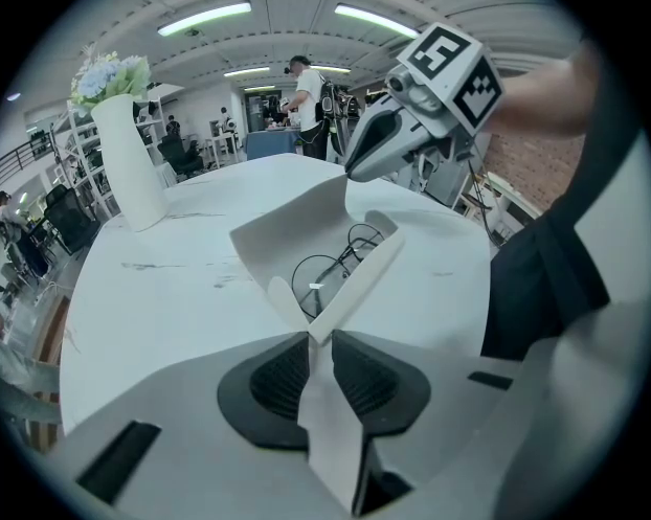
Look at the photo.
Q: camera to point 426,306 distance pls
Give it in millimeters. Just the number.
A: 134
Q: How far from the camera would you say point 419,277 is? Give it in millimeters. Just the number.
A: 158
Q: What distance separates point 232,342 from the camera? Give it in millimeters. Just the number.
A: 104
Q: How far off is point 212,363 from whoever took this picture? Give it in millimeters. Just the number.
A: 102
Q: Would you say point 388,339 or point 310,217 is farther from the camera?
A: point 310,217
